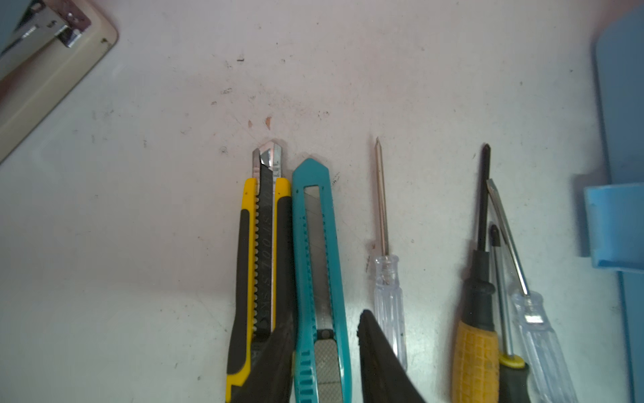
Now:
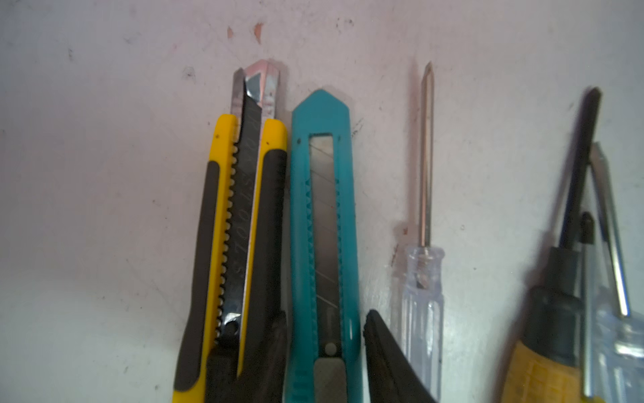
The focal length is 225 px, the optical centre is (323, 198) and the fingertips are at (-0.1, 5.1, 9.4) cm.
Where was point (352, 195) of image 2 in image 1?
[334, 224]
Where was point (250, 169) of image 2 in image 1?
[268, 211]
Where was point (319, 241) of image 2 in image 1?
[313, 256]
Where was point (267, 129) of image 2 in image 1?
[277, 184]
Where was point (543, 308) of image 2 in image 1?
[471, 293]
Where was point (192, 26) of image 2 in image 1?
[225, 120]
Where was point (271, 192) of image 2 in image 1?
[283, 225]
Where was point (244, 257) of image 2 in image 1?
[269, 271]
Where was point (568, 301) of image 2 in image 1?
[483, 285]
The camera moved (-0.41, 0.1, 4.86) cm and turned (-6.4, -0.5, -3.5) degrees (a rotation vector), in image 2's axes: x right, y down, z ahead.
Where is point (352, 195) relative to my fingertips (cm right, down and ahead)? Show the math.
In image 1: (334, 224)
Lens distortion: small
Corrected for the turn = (334, 224) rotated by (6.4, 0.5, 3.5) degrees = (335, 199)
Disparity in x = 335 - 352 = -17 px
Pixels from centre = 335 - 323 = 12 px
Depth = (focal length * move right - pixels from centre * move ahead) / disparity = (225 * (-0.41) - 12 * 4.86) / (-17) = (-92.25 - 58.32) / (-17) = -150.57 / (-17) = 8.9 cm
Right of the camera = (x - centre x) * depth / focal length = (352 - 323) * 8.9 / 225 = 1.1 cm
Down from the camera = (y - centre y) * depth / focal length = (195 - 198) * 8.9 / 225 = -0.1 cm
From the fingertips = (right, down, depth) - fingertips = (1.1, -0.1, 8.9) - (-0.1, 5.1, 9.4) = (1.2, -5.2, -0.5) cm
Is that point where the fingertips would close? no
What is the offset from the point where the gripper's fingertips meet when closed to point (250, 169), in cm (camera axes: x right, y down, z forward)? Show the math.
In image 1: (268, 211)
Lens distortion: small
Corrected for the turn = (268, 211) rotated by (6.4, 0.5, 3.5) degrees = (270, 183)
Disparity in x = 270 - 250 = 20 px
Pixels from centre = 270 - 323 = -53 px
Depth = (focal length * move right - pixels from centre * move ahead) / disparity = (225 * (-0.41) - (-53) * 4.86) / 20 = (-92.25 - (-257.58)) / 20 = 165.33 / 20 = 8.3 cm
Right of the camera = (x - centre x) * depth / focal length = (250 - 323) * 8.3 / 225 = -2.7 cm
Down from the camera = (y - centre y) * depth / focal length = (169 - 198) * 8.3 / 225 = -1.1 cm
From the fingertips = (right, down, depth) - fingertips = (-2.7, -1.1, 8.3) - (-0.1, 5.1, 9.4) = (-2.6, -6.2, -1.1) cm
Is that point where the fingertips would close? no
